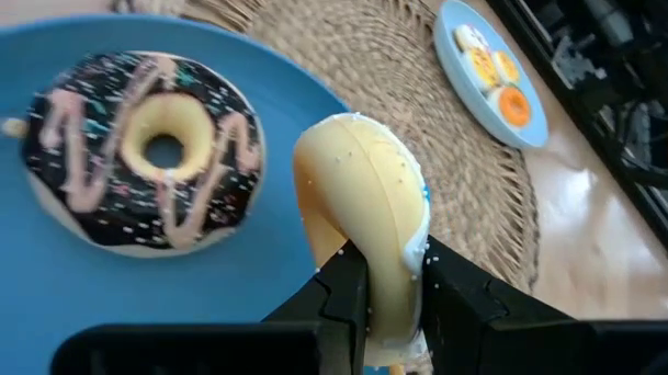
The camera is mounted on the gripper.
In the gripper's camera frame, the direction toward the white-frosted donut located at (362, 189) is up.
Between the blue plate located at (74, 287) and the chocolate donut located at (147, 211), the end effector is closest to the chocolate donut.
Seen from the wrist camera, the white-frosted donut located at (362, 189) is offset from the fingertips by 8 mm left.
